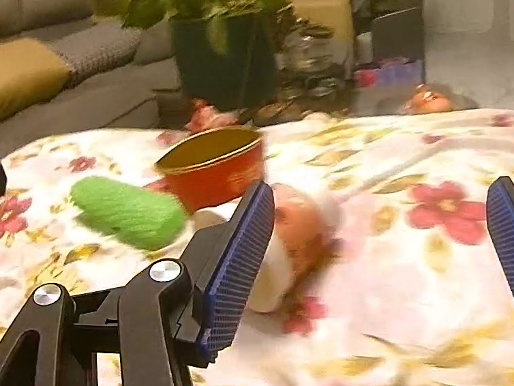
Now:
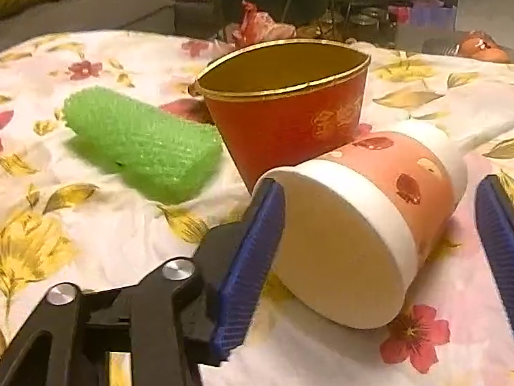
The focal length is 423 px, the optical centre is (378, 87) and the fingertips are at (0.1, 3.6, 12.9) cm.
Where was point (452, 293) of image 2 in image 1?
[332, 287]
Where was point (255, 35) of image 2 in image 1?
[202, 125]
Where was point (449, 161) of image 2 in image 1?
[323, 198]
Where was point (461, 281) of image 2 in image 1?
[339, 279]
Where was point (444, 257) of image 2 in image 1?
[327, 264]
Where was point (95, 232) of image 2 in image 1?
[102, 273]
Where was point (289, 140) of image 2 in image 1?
[215, 195]
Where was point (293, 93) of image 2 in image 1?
[212, 163]
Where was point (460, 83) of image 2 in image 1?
[376, 138]
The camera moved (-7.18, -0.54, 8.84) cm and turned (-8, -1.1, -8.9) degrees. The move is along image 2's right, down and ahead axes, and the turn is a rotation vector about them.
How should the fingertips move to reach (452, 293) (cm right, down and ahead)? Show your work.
Match in image 1: (332, 287)
Lens distortion: too large to triangulate
Depth by eye ≈ 16.3 cm
Right of the camera ≈ 3.2 cm
Down from the camera ≈ 8.8 cm
Offset = (right, down, depth) - fingertips = (3.2, 8.8, 16.3) - (0.1, 3.6, 12.9) = (3.1, 5.2, 3.4) cm
Would closing now pinch that exact spot? no
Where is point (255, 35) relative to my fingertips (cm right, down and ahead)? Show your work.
Match in image 1: (202, 125)
Lens distortion: too large to triangulate
Depth by eye ≈ 28.8 cm
Right of the camera ≈ -8.7 cm
Down from the camera ≈ -3.6 cm
Offset = (right, down, depth) - fingertips = (-8.7, -3.6, 28.8) - (0.1, 3.6, 12.9) = (-8.8, -7.2, 15.9) cm
Would closing now pinch that exact spot? no
